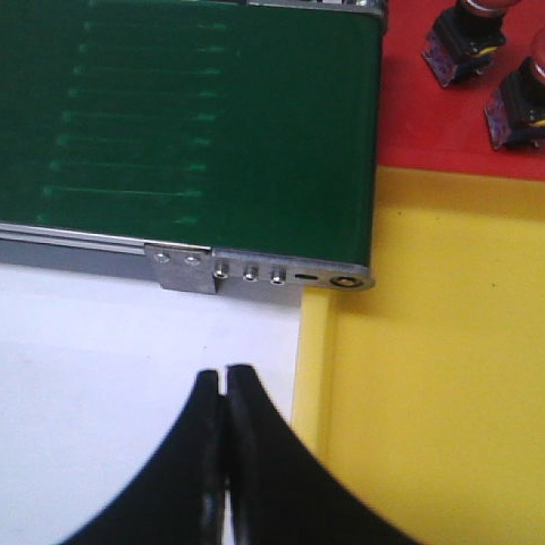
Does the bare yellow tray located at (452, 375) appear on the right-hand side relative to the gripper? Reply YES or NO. YES.
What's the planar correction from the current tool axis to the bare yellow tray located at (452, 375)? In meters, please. 0.124 m to the right / 0.099 m down.
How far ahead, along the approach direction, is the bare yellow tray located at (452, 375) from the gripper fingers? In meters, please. About 0.173 m.
